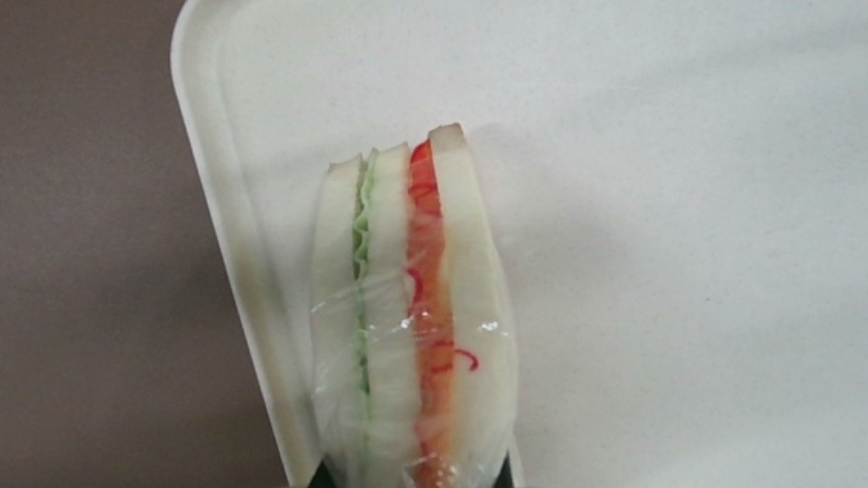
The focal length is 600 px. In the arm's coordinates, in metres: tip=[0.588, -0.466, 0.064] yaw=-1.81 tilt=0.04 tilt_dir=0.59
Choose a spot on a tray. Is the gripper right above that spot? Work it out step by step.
Tray: pixel (697, 83)
Where the gripper would land: (423, 459)
Gap right in the image ≈ 0.091 m
Gap up in the image ≈ 0.109 m
Image right, in the arm's axes = (cos(yaw), sin(yaw)) = (cos(-1.81), sin(-1.81)) = (-0.237, -0.972)
Image up, in the arm's axes = (-sin(yaw), cos(yaw)) = (0.972, -0.237)
Move = gap right × image right + gap up × image up = 0.091 × (-0.237, -0.972) + 0.109 × (0.972, -0.237) = (0.084, -0.114) m
New position = tip + move = (0.588, -0.466) + (0.084, -0.114) = (0.672, -0.580) m
Length of the move = √(0.084² + (-0.114)²) = 0.142 m
Lined up (within 0.02 m)? 0.142 ≥ 0.02, so no
